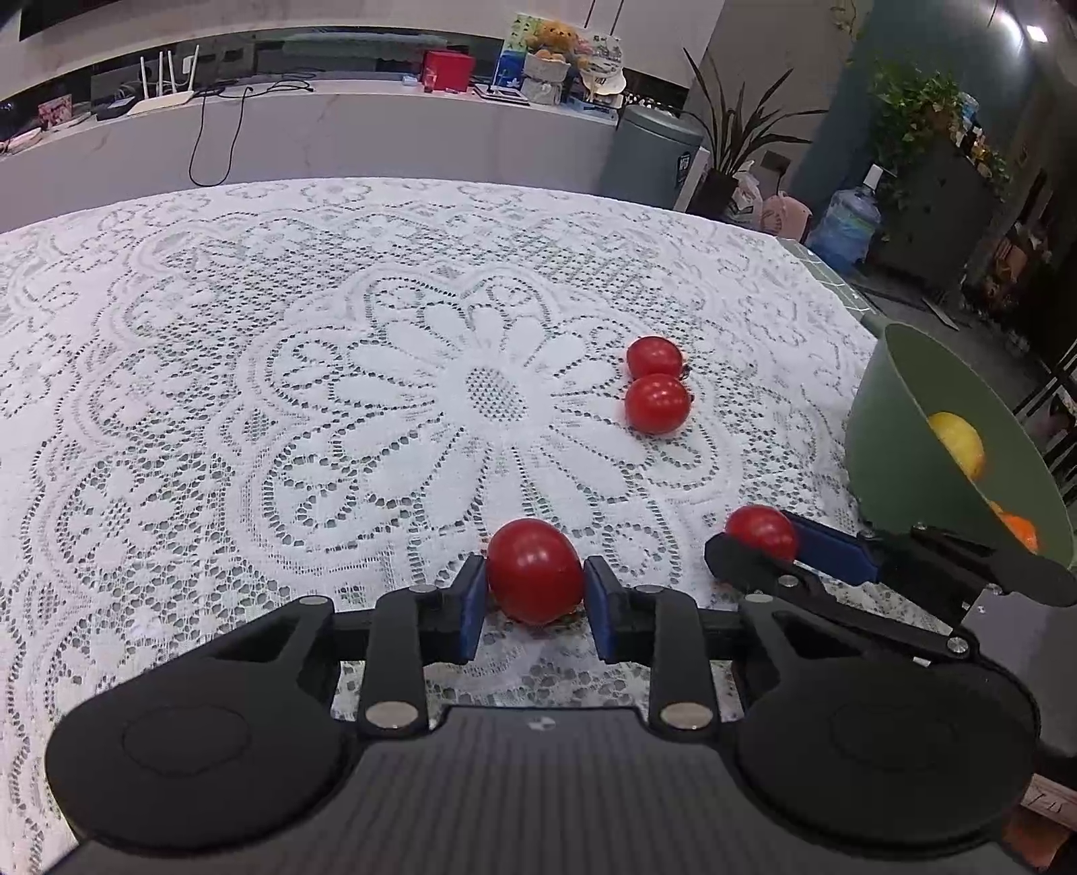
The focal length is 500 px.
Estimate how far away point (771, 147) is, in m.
1.85
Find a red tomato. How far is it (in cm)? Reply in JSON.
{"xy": [536, 569], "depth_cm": 14.8}
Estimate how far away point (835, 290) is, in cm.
52.1
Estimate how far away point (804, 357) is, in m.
0.36
